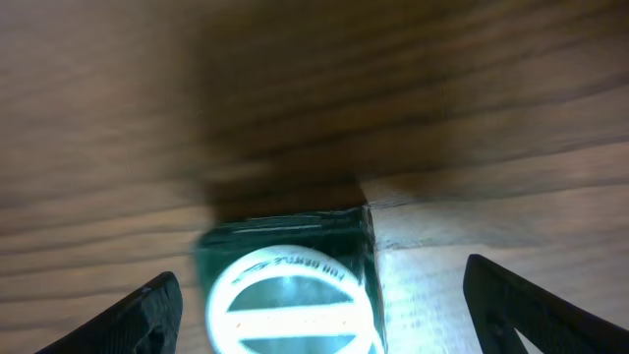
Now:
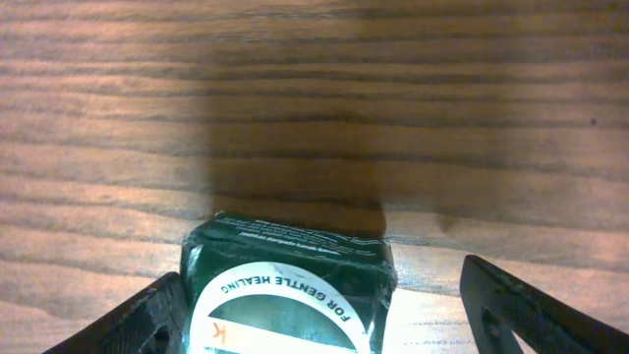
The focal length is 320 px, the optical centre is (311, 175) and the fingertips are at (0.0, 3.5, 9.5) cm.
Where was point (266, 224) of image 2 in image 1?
[258, 219]
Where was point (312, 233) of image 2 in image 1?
[297, 216]
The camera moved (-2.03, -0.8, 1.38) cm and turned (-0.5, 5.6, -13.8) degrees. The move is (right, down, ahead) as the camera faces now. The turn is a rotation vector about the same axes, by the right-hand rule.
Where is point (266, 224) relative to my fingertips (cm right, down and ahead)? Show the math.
In image 1: (258, 219)
Lens distortion: small
With the camera's turn undone = (258, 219) rotated by (0.5, -5.6, 13.8) degrees = (217, 199)
Parallax in x = 217 - 266 = -49 px
Pixels from centre = 217 - 311 = -94 px
Depth = (focal length * move right - pixels from centre * move ahead) / parallax = (320 * (-2.03) - (-94) * 1.38) / (-49) = (-649.6 - (-129.72)) / (-49) = -519.88 / (-49) = 10.6 cm
Right of the camera = (x - centre x) * depth / focal length = (266 - 311) * 10.6 / 320 = -1.5 cm
Down from the camera = (y - centre y) * depth / focal length = (224 - 175) * 10.6 / 320 = 1.6 cm
From the fingertips = (right, down, depth) - fingertips = (-1.5, 1.6, 10.6) - (0.0, 3.5, 9.5) = (-1.5, -1.9, 1.1) cm
Would closing now pinch that exact spot? no
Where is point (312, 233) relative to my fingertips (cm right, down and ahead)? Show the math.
In image 1: (297, 216)
Lens distortion: small
With the camera's turn undone = (297, 216) rotated by (0.5, -5.6, 13.8) degrees = (257, 205)
Parallax in x = 257 - 312 = -55 px
Pixels from centre = 257 - 311 = -54 px
Depth = (focal length * move right - pixels from centre * move ahead) / parallax = (320 * (-2.03) - (-54) * 1.38) / (-55) = (-649.6 - (-74.52)) / (-55) = -575.08 / (-55) = 10.5 cm
Right of the camera = (x - centre x) * depth / focal length = (312 - 311) * 10.5 / 320 = 0.0 cm
Down from the camera = (y - centre y) * depth / focal length = (233 - 175) * 10.5 / 320 = 1.9 cm
From the fingertips = (right, down, depth) - fingertips = (0.0, 1.9, 10.5) - (0.0, 3.5, 9.5) = (0.0, -1.6, 1.0) cm
Would closing now pinch that exact spot? no
